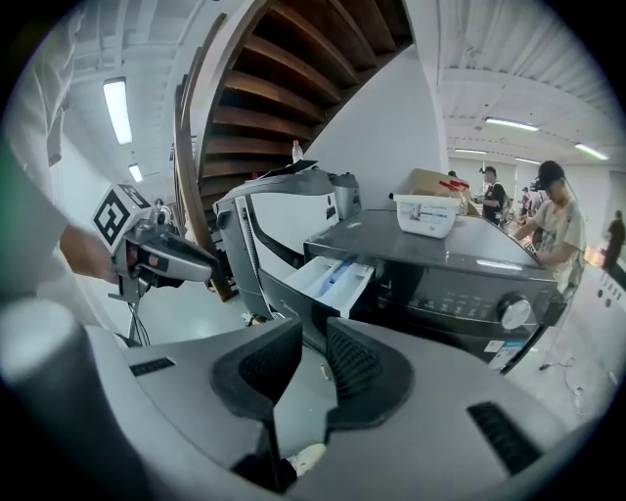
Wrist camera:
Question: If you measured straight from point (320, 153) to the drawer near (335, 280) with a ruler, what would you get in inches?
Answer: 70.9 inches

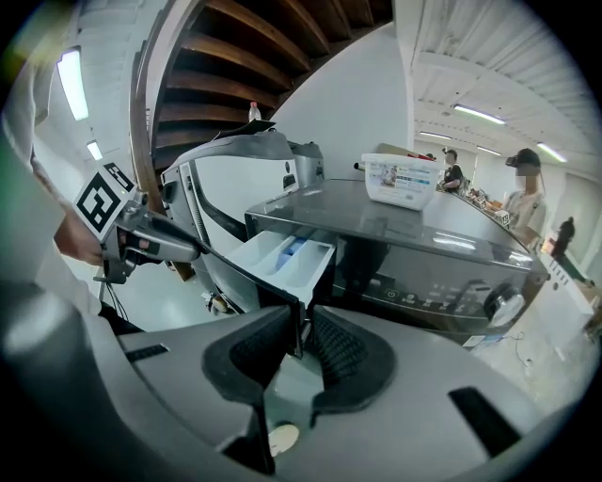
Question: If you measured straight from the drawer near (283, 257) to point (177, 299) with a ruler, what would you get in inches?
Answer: 58.8 inches

